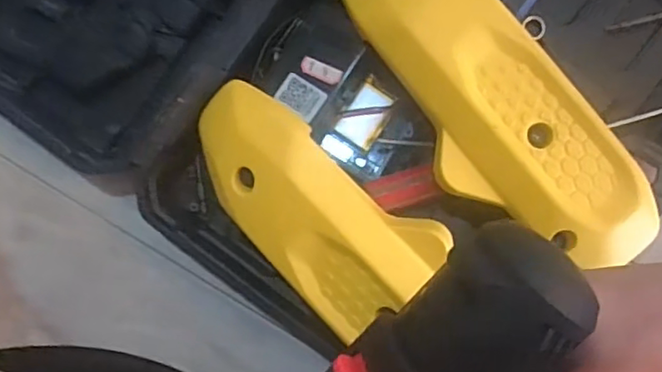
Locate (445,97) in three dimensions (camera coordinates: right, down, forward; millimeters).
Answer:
(77, -59, 409)

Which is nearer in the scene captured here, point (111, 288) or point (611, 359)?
point (611, 359)

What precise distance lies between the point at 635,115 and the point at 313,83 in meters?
0.24

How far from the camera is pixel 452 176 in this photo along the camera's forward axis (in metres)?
0.41

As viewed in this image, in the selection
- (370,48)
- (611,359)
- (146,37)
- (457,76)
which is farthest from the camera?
(146,37)

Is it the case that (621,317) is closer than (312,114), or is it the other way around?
(621,317)

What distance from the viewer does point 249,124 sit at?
0.44 metres

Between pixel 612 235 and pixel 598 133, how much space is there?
0.07 m

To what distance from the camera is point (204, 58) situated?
46.7 centimetres

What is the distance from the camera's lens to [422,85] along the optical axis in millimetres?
416

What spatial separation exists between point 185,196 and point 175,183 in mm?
13

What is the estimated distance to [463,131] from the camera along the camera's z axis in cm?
40.7

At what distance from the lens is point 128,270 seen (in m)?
0.53

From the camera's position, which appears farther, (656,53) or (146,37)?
(146,37)

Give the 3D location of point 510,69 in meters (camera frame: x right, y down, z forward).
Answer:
(0.119, -0.077, 0.398)

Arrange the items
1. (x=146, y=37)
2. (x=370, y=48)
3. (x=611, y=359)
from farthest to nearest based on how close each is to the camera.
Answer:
(x=146, y=37) > (x=370, y=48) > (x=611, y=359)

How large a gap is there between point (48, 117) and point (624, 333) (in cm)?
47.5

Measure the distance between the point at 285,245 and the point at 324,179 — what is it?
0.06m

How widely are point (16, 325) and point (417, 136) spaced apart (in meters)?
0.37

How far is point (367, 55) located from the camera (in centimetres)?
44.6

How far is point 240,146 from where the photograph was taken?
1.448 ft

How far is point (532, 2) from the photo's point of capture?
462 millimetres

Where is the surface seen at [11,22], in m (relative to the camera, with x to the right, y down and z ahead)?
(-0.250, -0.128, 0.525)
